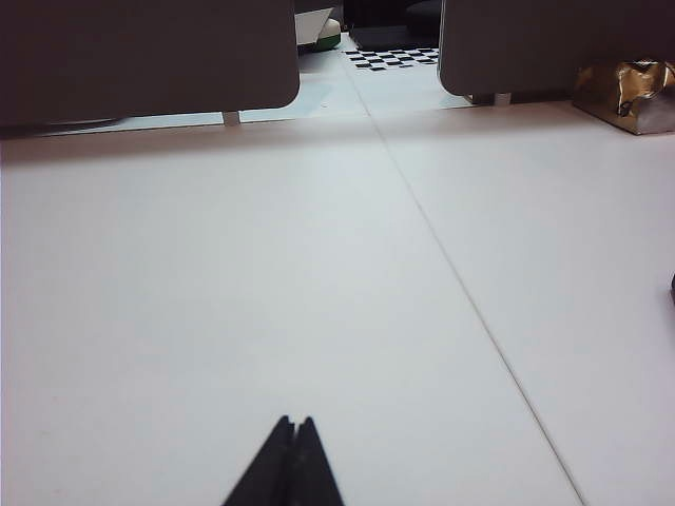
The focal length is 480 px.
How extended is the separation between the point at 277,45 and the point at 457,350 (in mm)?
487

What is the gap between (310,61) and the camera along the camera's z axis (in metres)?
1.032

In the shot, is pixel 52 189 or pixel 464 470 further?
pixel 52 189

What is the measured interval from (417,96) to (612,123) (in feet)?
0.951

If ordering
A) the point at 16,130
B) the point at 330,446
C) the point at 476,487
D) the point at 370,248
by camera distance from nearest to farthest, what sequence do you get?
the point at 476,487 → the point at 330,446 → the point at 370,248 → the point at 16,130

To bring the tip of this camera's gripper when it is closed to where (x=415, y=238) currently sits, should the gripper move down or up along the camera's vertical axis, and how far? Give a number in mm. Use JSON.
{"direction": "up", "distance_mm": 48}

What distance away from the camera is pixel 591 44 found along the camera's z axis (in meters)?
0.678

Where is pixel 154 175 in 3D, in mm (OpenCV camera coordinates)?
(-216, -87, 550)

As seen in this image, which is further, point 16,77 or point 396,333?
point 16,77

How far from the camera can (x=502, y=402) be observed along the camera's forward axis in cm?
27.2

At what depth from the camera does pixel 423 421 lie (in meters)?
0.262

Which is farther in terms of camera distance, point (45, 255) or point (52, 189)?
point (52, 189)

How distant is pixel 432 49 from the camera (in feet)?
3.622

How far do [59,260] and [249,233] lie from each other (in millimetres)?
158

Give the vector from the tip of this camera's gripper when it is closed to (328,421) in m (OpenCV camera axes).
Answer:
(0.001, 0.056, 0.168)

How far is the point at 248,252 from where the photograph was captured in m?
0.409

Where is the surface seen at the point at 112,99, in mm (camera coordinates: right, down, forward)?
(-307, -202, 641)

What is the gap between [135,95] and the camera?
2.102 ft

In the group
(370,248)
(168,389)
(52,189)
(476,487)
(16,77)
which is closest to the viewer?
(476,487)

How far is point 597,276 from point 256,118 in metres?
0.519

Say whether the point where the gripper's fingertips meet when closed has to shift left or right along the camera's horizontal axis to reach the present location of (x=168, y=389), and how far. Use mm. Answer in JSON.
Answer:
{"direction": "left", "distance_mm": 95}

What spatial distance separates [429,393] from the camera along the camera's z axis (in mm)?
277

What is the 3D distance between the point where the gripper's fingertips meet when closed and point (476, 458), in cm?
17.8

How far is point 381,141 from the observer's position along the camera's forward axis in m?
0.619

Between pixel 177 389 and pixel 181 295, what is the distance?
0.303ft

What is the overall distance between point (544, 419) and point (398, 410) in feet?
0.259

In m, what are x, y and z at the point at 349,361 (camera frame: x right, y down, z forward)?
(0.004, 0.069, 0.301)
